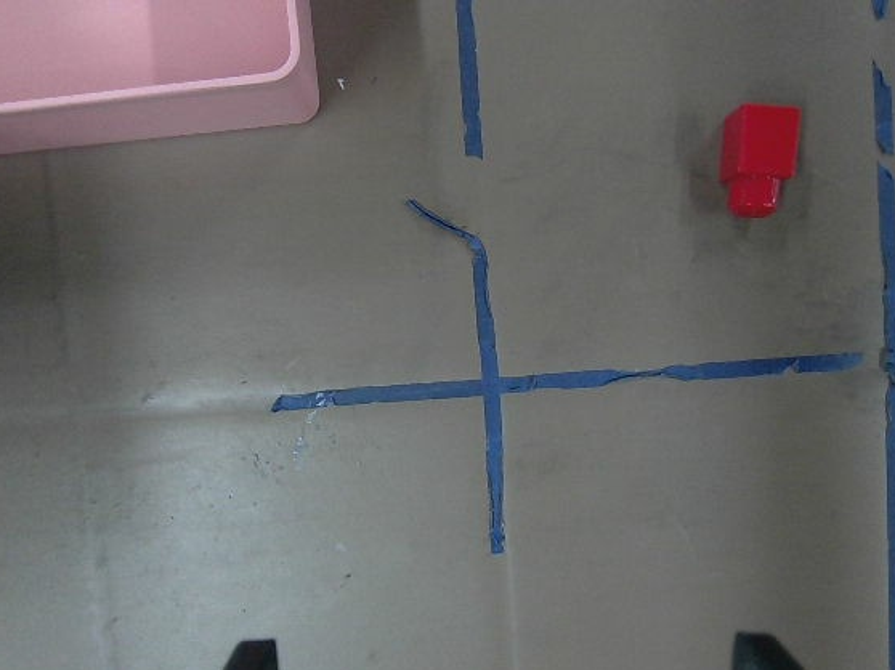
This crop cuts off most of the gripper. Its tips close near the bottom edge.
The gripper's vertical error to the red block seen at <761, 132>, expressed in its own frame, is 6.5 inches up.
To bring the tool in line with the red block seen at <761, 132>, nudge it right.
Relative to the camera, the red block seen at <761, 132> sits at a depth of 15.7 inches.
